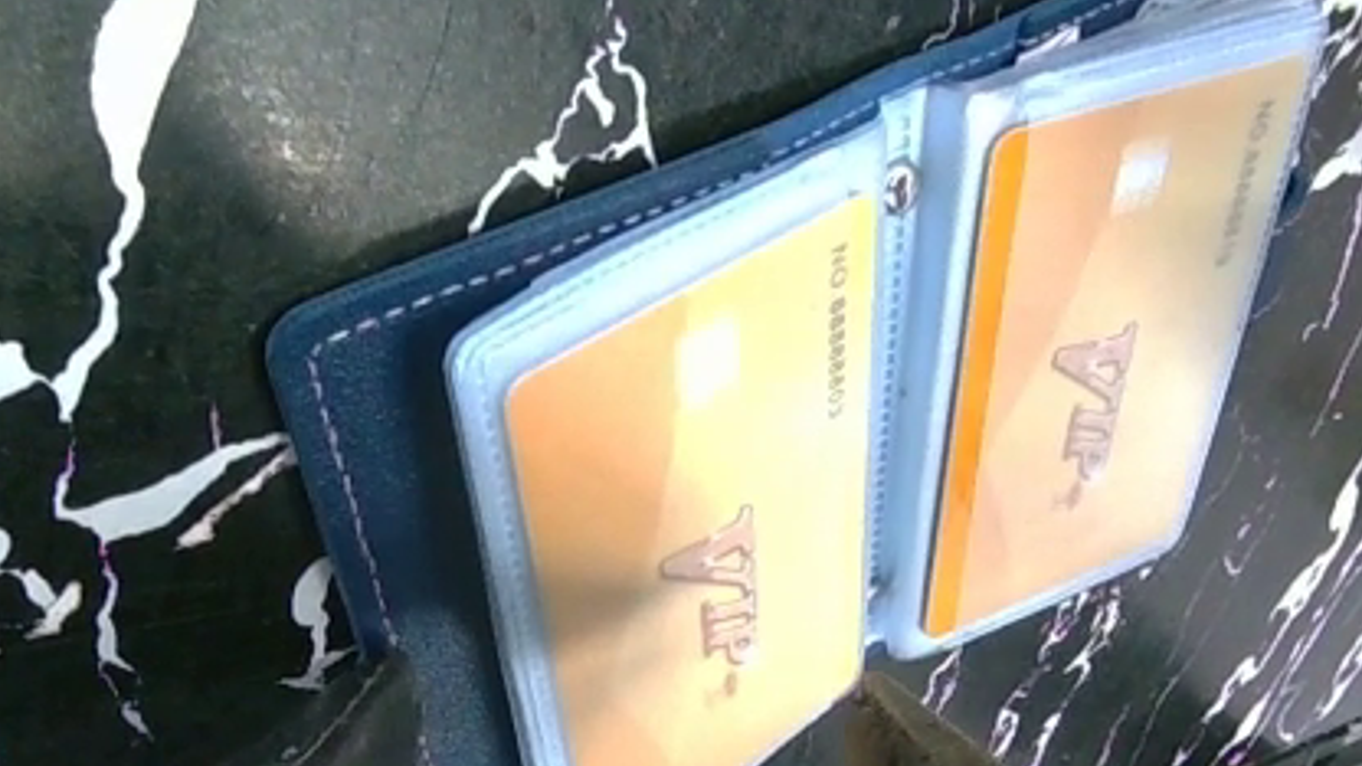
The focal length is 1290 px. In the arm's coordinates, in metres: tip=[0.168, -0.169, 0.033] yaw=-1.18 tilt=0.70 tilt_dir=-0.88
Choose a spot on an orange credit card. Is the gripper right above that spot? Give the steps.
Orange credit card: pixel (685, 450)
Going straight down, the gripper lands at: (586, 652)
Offset right in the picture: about 0.015 m
Offset up in the picture: about 0.023 m
Picture right, in the arm's axes = (cos(yaw), sin(yaw)) = (cos(-1.18), sin(-1.18)) = (0.381, -0.925)
Picture up, in the arm's axes = (-sin(yaw), cos(yaw)) = (0.925, 0.381)
Move = offset right * picture right + offset up * picture up = 0.015 * (0.381, -0.925) + 0.023 * (0.925, 0.381) = (0.027, -0.005) m
Goal = tip + move = (0.168, -0.169) + (0.027, -0.005) = (0.195, -0.174) m
Distance to move = sqrt(0.027^2 + (-0.005)^2) = 0.027 m
Lined up (within 0.02 m)? 0.027 >= 0.02, so no
